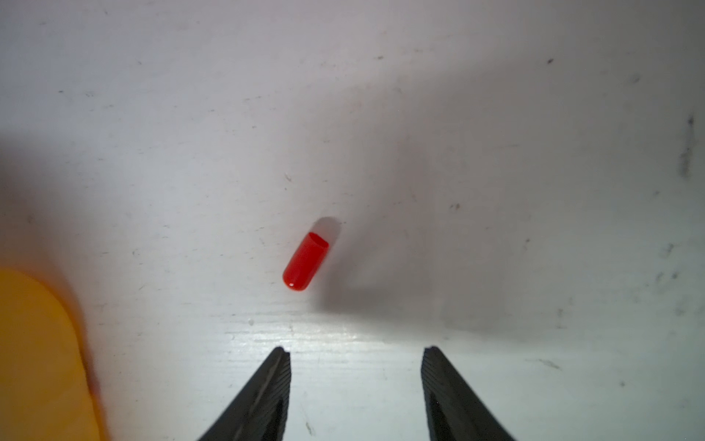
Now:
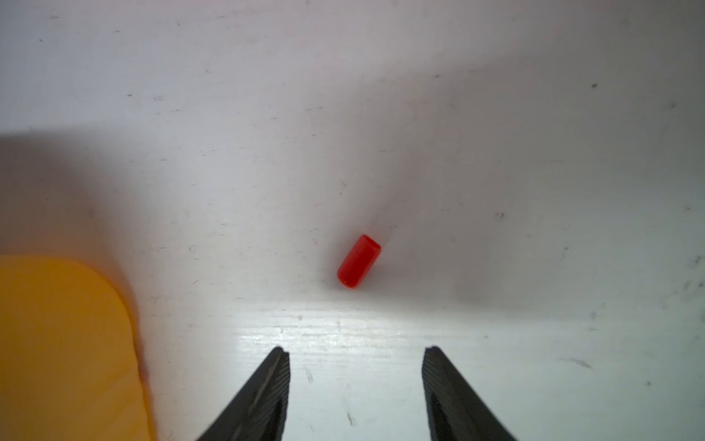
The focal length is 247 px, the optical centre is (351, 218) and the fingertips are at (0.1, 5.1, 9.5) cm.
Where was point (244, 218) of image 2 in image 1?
[187, 218]
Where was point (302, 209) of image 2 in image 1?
[246, 207]
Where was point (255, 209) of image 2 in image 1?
[198, 209]
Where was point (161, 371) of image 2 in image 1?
[112, 383]
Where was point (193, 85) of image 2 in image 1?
[125, 78]
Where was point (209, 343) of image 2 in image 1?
[159, 352]
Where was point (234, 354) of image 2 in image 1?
[186, 363]
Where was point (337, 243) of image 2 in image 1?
[285, 242]
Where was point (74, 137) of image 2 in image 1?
[7, 137]
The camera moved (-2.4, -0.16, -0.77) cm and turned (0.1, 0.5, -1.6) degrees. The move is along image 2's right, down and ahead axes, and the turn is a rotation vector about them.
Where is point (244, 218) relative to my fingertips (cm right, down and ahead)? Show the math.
Match in image 1: (187, 218)
Lens distortion: small
Without the rotation = (187, 218) rotated by (-0.1, -0.5, 1.6) degrees = (184, 214)
Disparity in x = 184 - 244 = -60 px
Pixels from centre = 184 - 351 = -167 px
Depth = (focal length × move right - pixels from centre × move ahead) / disparity = (247 × (-2.4) - (-167) × (-0.77)) / (-60) = (-592.8 - 128.59) / (-60) = -721.39 / (-60) = 12.0 cm
Right of the camera = (x - centre x) × depth / focal length = (244 - 351) × 12.0 / 247 = -5.2 cm
Down from the camera = (y - centre y) × depth / focal length = (218 - 218) × 12.0 / 247 = 0.0 cm
From the fingertips = (right, down, depth) - fingertips = (-5.2, 0.0, 12.0) - (0.1, 5.1, 9.5) = (-5.3, -5.1, 2.5) cm
If I closed now, would that point be between the fingertips? no
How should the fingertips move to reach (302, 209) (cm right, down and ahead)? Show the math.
Match in image 1: (246, 207)
Lens distortion: small
Without the rotation = (246, 207) rotated by (-0.1, -0.5, 1.6) degrees = (244, 204)
Disparity in x = 244 - 302 = -58 px
Pixels from centre = 244 - 351 = -107 px
Depth = (focal length × move right - pixels from centre × move ahead) / disparity = (247 × (-2.4) - (-107) × (-0.77)) / (-58) = (-592.8 - 82.39) / (-58) = -675.19 / (-58) = 11.6 cm
Right of the camera = (x - centre x) × depth / focal length = (302 - 351) × 11.6 / 247 = -2.3 cm
Down from the camera = (y - centre y) × depth / focal length = (209 - 218) × 11.6 / 247 = -0.4 cm
From the fingertips = (right, down, depth) - fingertips = (-2.3, -0.4, 11.6) - (0.1, 5.1, 9.5) = (-2.4, -5.5, 2.1) cm
If I closed now, would that point be between the fingertips? no
